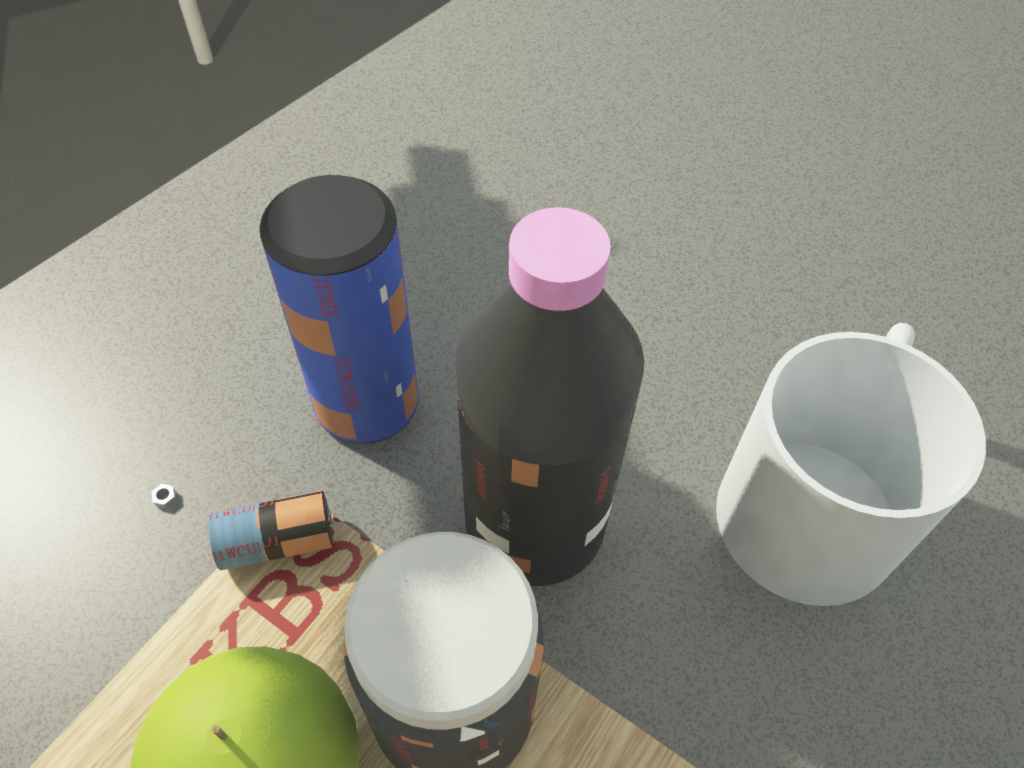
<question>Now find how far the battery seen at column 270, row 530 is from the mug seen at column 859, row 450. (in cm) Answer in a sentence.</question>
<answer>In the real scene, the mug seen at column 859, row 450 and the battery seen at column 270, row 530 are separated by 27.6 cm, point to point.</answer>
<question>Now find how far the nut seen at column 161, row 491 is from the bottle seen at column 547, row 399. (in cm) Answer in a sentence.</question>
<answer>In the real scene, the bottle seen at column 547, row 399 and the nut seen at column 161, row 491 are separated by 22.8 cm, point to point.</answer>
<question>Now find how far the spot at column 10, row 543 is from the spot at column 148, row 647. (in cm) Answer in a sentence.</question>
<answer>In the real scene, the spot at column 148, row 647 and the spot at column 10, row 543 are separated by 8.9 cm, point to point.</answer>
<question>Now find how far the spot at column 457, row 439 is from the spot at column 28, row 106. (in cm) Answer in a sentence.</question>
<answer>In the real scene, the spot at column 28, row 106 and the spot at column 457, row 439 are separated by 149.6 cm, point to point.</answer>
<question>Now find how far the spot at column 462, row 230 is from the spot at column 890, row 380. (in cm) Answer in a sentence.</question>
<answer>In the real scene, the spot at column 890, row 380 and the spot at column 462, row 230 are separated by 25.4 cm, point to point.</answer>
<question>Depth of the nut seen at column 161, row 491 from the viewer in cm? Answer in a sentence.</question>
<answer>The camera sees the nut seen at column 161, row 491 at a depth of 42.5 cm.</answer>
